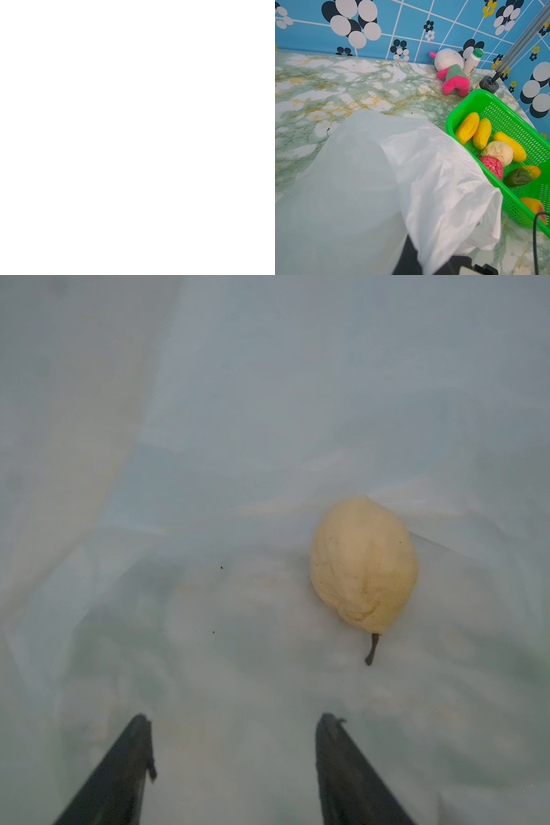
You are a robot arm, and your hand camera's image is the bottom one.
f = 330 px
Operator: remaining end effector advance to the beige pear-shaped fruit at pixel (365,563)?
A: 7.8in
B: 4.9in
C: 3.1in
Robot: B
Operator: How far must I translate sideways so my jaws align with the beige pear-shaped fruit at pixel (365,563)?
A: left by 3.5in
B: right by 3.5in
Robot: B
